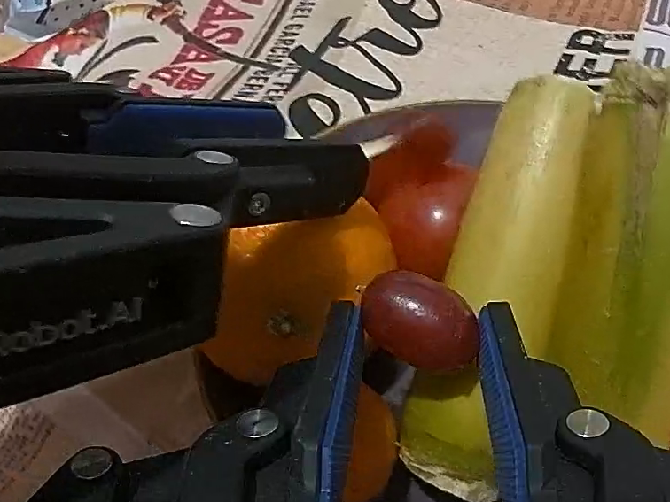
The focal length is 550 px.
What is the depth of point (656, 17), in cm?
33.4
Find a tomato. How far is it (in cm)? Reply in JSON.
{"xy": [423, 214], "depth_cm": 16.5}
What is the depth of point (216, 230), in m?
0.06
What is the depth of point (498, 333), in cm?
10.2
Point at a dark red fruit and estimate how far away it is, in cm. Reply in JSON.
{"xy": [423, 322], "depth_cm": 11.0}
